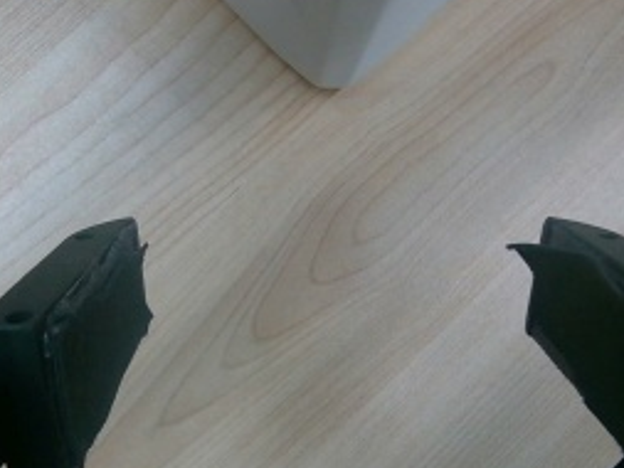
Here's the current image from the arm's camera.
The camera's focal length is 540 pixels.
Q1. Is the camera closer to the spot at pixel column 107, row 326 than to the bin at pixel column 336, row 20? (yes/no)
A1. yes

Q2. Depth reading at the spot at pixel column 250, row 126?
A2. 20.4cm, roughly.

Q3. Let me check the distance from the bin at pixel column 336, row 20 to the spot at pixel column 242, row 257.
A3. Looks like 9.0cm.

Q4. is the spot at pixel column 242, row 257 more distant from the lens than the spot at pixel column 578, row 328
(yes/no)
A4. yes

